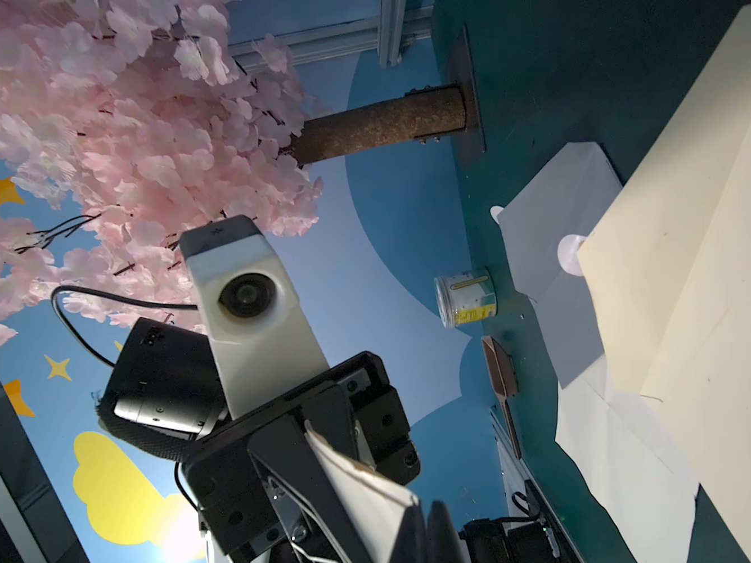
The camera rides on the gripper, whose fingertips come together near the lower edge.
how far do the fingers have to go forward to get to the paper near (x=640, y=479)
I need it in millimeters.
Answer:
~154 millimeters
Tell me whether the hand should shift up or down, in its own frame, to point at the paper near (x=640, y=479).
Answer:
Down
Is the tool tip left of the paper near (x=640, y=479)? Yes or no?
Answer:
Yes
